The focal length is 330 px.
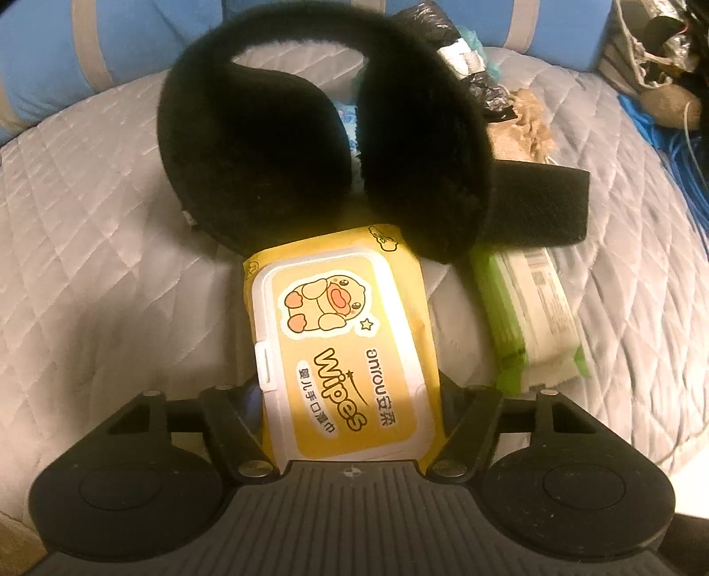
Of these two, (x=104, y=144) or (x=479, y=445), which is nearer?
(x=479, y=445)

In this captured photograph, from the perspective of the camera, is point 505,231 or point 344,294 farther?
point 505,231

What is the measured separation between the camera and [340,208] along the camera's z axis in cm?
19.6

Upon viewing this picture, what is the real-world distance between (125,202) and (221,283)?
0.12 metres

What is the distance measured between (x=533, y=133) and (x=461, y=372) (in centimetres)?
17.7

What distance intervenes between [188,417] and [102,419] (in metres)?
0.12

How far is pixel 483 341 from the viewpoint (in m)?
0.17

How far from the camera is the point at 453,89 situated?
8.0cm

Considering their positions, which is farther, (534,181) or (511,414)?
(534,181)

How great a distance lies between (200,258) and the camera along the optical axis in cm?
18.8

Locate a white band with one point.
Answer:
(461, 62)

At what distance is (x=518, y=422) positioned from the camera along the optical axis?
0.262 feet

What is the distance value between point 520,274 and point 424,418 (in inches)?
4.00

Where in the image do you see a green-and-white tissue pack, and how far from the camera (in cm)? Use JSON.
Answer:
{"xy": [527, 310], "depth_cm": 15.3}

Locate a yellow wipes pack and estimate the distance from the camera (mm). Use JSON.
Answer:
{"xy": [341, 337], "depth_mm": 116}

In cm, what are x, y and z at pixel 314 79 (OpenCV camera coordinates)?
(-3.8, -21.9, 28.4)

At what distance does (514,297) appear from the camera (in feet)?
0.51

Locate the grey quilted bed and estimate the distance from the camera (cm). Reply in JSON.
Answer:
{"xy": [98, 266], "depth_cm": 18.3}

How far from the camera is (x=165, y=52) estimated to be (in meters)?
0.29

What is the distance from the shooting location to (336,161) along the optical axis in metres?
0.18

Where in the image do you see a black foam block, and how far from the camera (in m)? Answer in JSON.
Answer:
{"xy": [536, 208], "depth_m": 0.148}

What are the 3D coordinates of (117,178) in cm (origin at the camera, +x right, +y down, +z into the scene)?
(-20.2, -9.9, 21.8)
